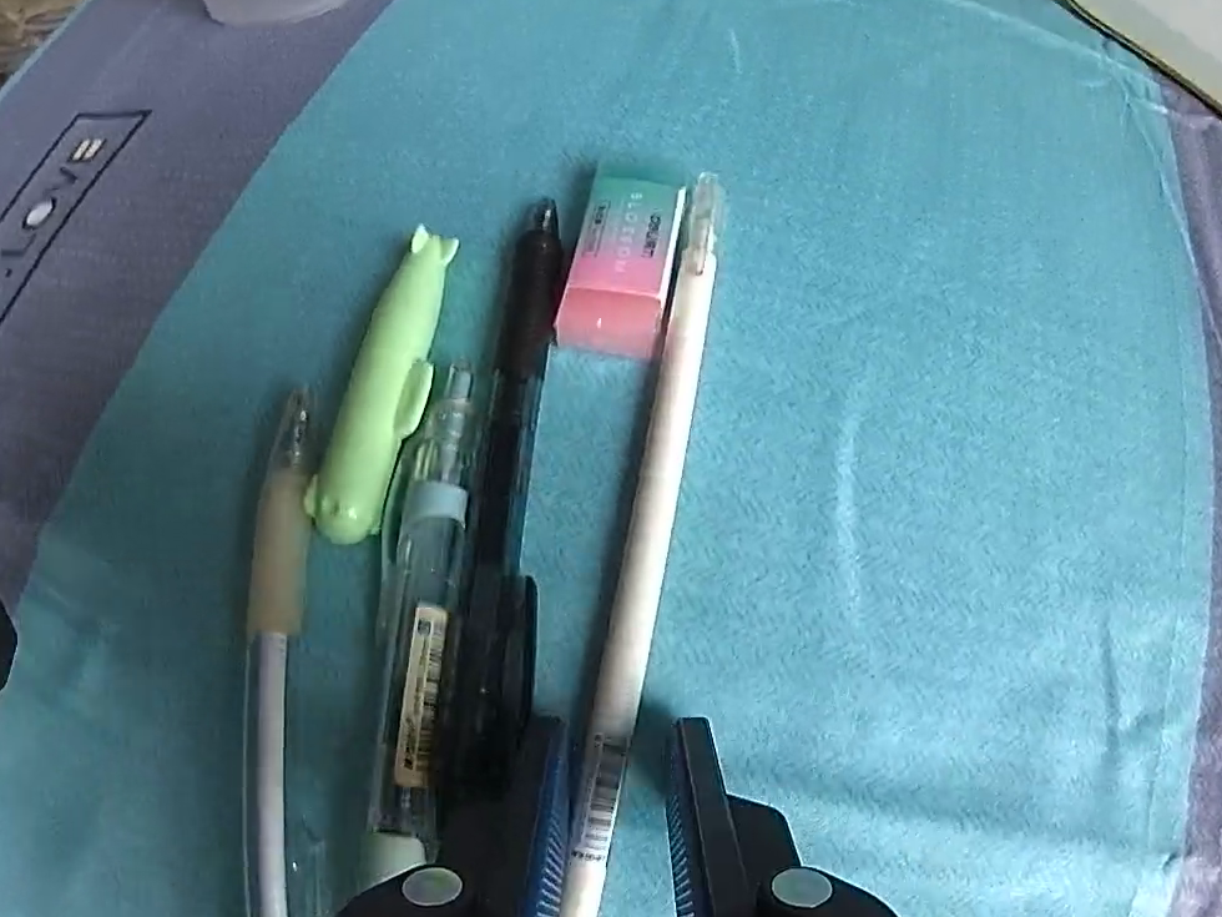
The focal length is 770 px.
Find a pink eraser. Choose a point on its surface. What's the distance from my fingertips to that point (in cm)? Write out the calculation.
Where the fingertips would meet: pixel (630, 754), depth ≈ 12.9 cm
Pink eraser: pixel (620, 272), depth ≈ 14.3 cm
Ahead = object depth − fingertip depth = 14.3 − 12.9 = 1.4 cm
Right of the fingertips ≈ -0.2 cm
Down from the fingertips ≈ -8.9 cm
Distance = √(ahead² + right² + down²) = √(1.4² + (-0.2)² + (-8.9)²) = 9.0 cm
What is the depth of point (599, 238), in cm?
14.6
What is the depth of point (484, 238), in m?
0.160
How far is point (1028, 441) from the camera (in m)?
0.144
